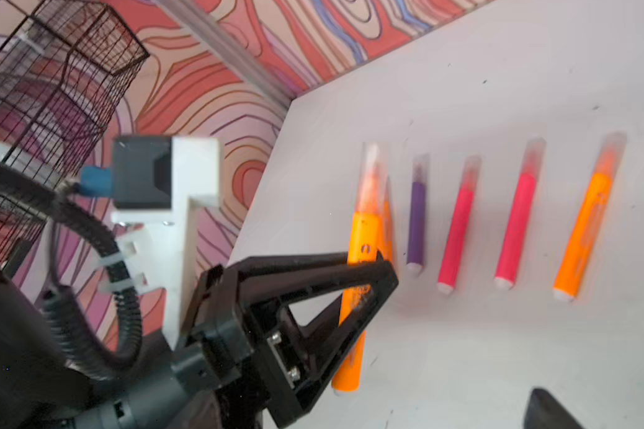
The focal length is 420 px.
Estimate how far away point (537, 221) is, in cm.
35.3
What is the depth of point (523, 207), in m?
0.359
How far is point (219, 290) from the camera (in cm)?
20.7
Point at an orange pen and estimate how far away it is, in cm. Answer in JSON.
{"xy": [581, 245], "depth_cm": 30.8}
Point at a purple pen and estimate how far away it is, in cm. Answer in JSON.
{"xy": [415, 255], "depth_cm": 40.9}
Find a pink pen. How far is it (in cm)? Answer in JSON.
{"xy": [448, 273], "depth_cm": 37.2}
